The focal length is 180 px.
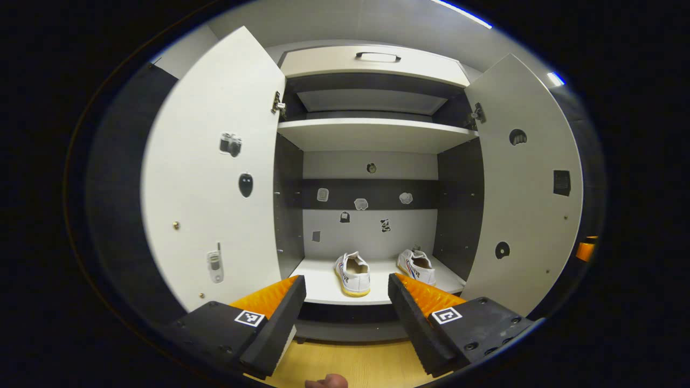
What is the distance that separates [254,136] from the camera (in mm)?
251

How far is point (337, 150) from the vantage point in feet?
1.953

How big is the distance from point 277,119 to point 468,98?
0.492m

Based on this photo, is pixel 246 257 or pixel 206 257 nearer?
pixel 206 257

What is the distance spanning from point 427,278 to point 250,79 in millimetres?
586

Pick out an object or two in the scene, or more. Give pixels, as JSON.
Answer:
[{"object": "handle", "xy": [377, 55]}]

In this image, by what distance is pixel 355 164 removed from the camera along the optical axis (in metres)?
0.600

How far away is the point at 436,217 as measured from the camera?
58.2cm

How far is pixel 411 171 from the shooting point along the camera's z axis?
592mm

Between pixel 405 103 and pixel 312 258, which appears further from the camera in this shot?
pixel 312 258

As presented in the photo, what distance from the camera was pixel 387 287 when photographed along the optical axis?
38.8 cm

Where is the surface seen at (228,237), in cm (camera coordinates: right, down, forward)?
(-15.8, 6.6, 19.0)

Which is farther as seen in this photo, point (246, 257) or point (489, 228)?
point (489, 228)

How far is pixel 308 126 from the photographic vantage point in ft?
1.212

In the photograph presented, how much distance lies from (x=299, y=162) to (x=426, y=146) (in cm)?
42.7

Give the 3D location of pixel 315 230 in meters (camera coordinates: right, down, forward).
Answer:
(-0.106, 0.150, 0.612)

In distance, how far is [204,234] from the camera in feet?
0.474

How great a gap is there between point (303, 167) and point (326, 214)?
212 mm
